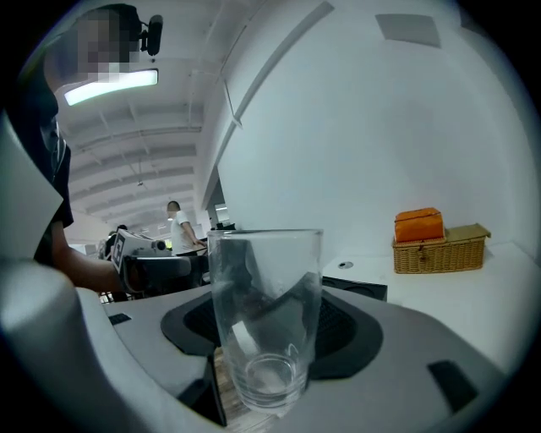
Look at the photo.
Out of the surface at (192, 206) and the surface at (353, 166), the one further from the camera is the surface at (192, 206).
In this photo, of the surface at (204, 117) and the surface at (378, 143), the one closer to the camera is the surface at (378, 143).
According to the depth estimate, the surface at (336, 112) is 44.2 cm from the camera.
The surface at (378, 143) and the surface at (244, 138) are 108.6 cm apart.
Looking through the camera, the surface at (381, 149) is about 35.4 cm away.
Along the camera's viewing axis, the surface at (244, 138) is 108.6 cm out.
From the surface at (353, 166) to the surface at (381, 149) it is 13.2 cm.
